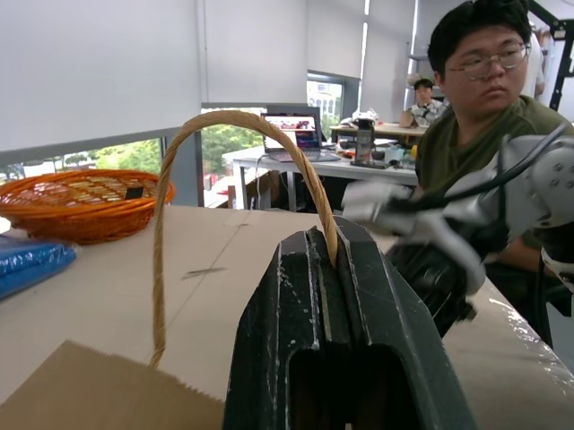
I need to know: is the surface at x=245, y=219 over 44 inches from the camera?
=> No
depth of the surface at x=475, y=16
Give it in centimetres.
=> 75 centimetres
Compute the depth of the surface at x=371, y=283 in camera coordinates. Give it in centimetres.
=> 6 centimetres
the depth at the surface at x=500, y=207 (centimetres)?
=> 25 centimetres
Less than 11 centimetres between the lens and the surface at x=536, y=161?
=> No
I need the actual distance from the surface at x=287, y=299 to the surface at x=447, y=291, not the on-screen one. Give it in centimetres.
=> 20 centimetres
